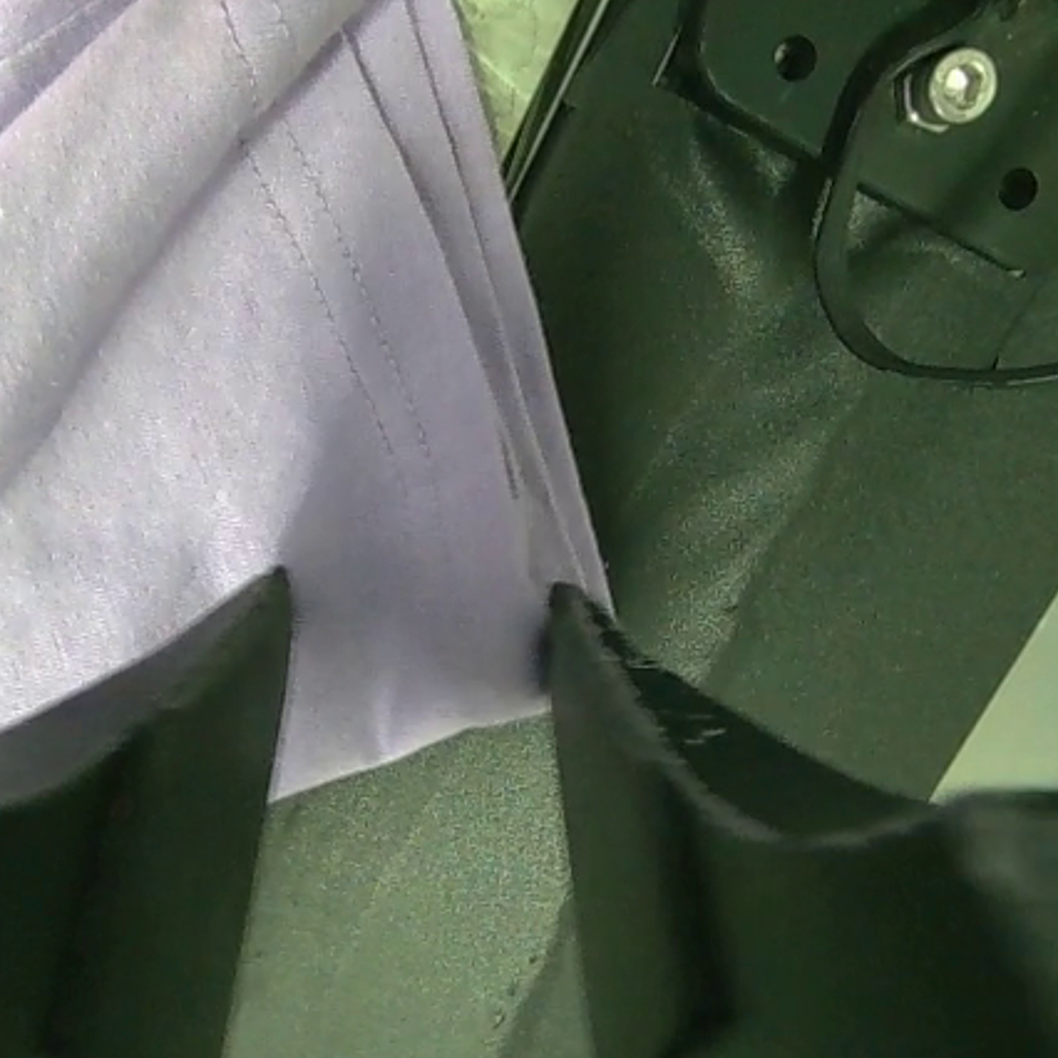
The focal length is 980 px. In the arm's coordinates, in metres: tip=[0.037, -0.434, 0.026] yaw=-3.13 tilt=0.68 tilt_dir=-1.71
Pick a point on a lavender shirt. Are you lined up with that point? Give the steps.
Lavender shirt: pixel (411, 679)
Going straight down, the gripper lands at: (413, 584)
Gap right in the picture ≈ 0.000 m
Gap up in the picture ≈ -0.017 m
Picture right, in the arm's axes = (cos(yaw), sin(yaw)) = (cos(-3.13), sin(-3.13)) = (-1.000, -0.012)
Picture up, in the arm's axes = (-sin(yaw), cos(yaw)) = (0.012, -1.000)
Move = gap right · picture right + gap up · picture up = 0.000 · (-1.000, -0.012) + (-0.017) · (0.012, -1.000) = (0.000, 0.017) m
New position = tip + move = (0.037, -0.434) + (0.000, 0.017) = (0.037, -0.417) m
Length of the move = √(0.000² + 0.017²) = 0.017 m
Lined up (within 0.02 m)? 0.017 < 0.02, so yes
